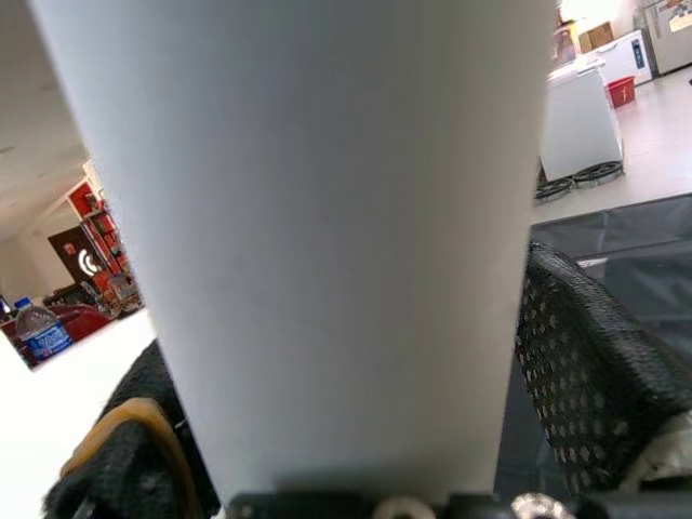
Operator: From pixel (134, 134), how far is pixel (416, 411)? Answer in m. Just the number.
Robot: 0.049
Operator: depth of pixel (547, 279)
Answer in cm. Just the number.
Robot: 7.1
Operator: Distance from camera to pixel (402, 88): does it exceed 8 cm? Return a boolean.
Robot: false
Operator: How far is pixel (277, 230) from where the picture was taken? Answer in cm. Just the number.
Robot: 4.7
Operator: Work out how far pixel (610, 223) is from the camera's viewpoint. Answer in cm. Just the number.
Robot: 72.7
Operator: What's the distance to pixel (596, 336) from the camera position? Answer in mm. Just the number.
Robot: 60
